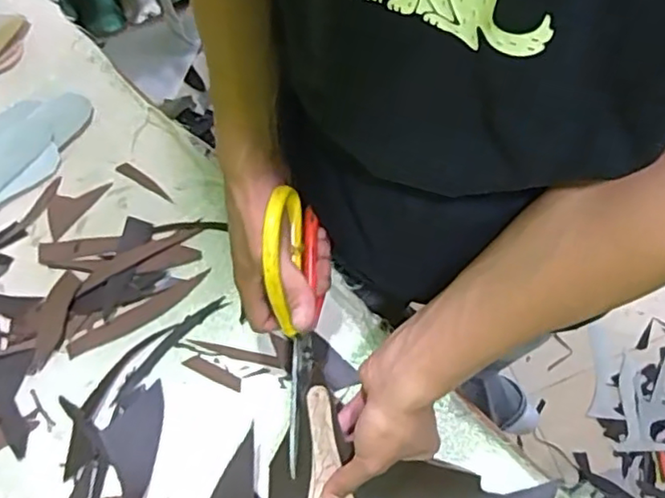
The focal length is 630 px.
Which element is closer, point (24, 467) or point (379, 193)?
point (379, 193)

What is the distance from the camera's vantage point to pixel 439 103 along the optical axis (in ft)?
1.04

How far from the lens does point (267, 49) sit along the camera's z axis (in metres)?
0.43

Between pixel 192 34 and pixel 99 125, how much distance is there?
2.274ft

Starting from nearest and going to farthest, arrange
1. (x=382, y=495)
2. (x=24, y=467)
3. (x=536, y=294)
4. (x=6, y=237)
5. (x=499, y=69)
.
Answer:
(x=499, y=69) < (x=536, y=294) < (x=382, y=495) < (x=24, y=467) < (x=6, y=237)

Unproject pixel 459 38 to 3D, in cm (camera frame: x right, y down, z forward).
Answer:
(5.9, -9.8, 28.7)

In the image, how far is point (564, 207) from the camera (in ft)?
1.11

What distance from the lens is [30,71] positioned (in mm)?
736

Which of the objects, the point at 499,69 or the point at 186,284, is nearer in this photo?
the point at 499,69

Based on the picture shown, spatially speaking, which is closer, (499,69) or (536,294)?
(499,69)

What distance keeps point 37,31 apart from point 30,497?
0.50 m

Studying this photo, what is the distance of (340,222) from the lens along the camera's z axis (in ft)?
1.65

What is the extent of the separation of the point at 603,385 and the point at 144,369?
934mm

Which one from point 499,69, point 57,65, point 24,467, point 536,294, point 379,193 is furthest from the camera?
point 57,65

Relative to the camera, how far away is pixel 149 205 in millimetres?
659

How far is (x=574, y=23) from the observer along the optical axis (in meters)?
0.23

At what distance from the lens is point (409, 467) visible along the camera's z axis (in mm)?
512

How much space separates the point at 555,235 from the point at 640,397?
993 mm

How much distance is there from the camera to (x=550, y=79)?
26.6cm

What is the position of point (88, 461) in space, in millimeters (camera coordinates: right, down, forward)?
(-205, 181, 567)

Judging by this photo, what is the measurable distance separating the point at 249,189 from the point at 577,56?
257 mm

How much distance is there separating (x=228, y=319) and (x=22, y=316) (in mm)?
191

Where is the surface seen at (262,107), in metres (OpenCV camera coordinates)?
(-0.047, -0.097, 0.442)
